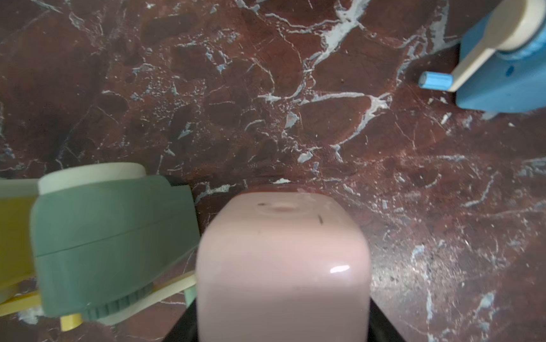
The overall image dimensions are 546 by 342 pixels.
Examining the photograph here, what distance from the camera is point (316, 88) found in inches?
7.03

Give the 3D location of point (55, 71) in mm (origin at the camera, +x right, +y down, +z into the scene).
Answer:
(-199, -85, 202)

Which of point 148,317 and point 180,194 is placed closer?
point 180,194

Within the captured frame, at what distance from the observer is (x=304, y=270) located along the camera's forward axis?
61 millimetres

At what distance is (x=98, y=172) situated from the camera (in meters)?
0.116

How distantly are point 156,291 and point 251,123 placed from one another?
0.129 m

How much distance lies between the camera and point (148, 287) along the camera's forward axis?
0.428 ft

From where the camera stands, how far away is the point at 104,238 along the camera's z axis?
110mm

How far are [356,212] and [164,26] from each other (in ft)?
0.744

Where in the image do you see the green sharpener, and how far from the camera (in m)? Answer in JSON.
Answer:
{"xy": [109, 234], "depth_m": 0.111}

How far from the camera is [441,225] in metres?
0.168

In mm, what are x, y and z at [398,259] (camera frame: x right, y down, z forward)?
(103, 67, 171)

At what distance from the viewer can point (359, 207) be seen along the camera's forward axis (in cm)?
17.5

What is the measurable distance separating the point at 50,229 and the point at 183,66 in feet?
0.466

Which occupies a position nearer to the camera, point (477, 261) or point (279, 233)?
point (279, 233)

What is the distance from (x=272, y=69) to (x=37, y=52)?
220 mm

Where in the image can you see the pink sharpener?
[282,256]

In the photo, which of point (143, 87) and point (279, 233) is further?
point (143, 87)

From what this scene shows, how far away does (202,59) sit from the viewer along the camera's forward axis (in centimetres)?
18.9
